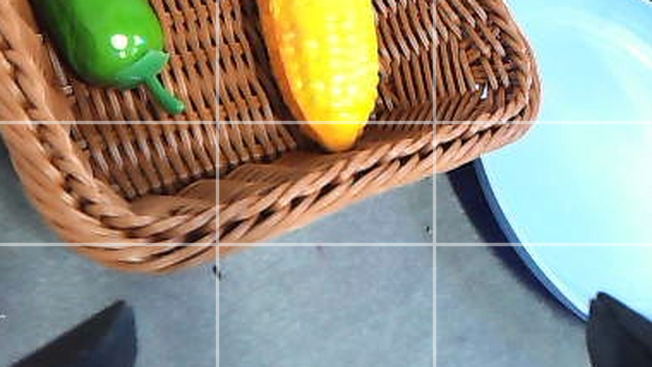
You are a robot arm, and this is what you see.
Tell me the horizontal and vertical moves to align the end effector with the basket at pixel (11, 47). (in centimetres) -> Left 9.9 centimetres and up 1.7 centimetres.
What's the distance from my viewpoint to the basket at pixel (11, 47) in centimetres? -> 21.6 centimetres.
